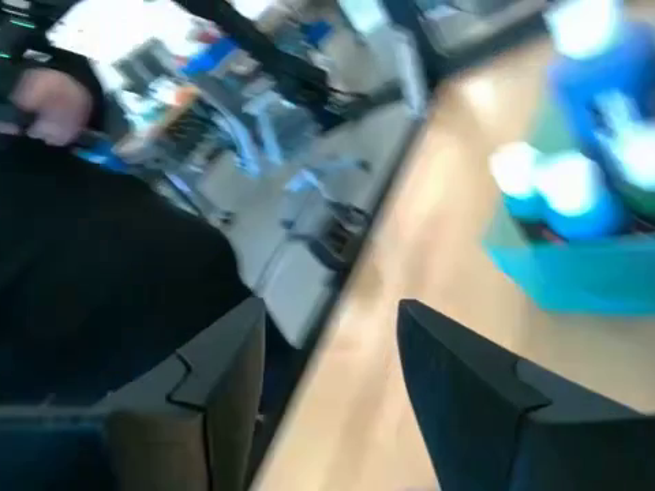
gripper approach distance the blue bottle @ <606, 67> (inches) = 5.5
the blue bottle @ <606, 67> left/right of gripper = right
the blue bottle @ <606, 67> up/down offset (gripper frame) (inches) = up: 2.4
